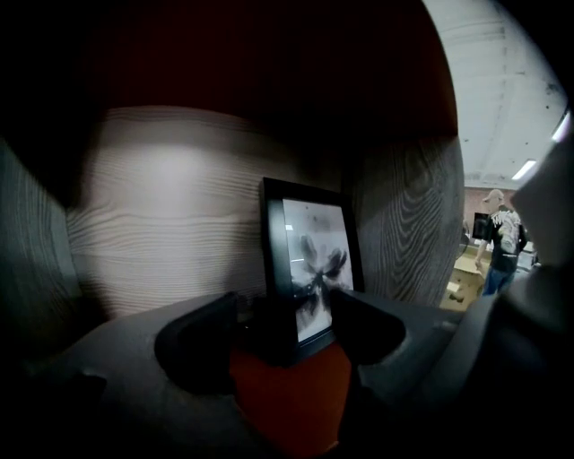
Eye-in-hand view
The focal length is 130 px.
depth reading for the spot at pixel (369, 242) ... 13.7 centimeters
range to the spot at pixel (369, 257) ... 13.5 centimeters
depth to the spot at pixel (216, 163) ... 9.6 centimeters
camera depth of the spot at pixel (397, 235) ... 11.0 centimeters
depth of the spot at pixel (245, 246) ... 11.7 centimeters
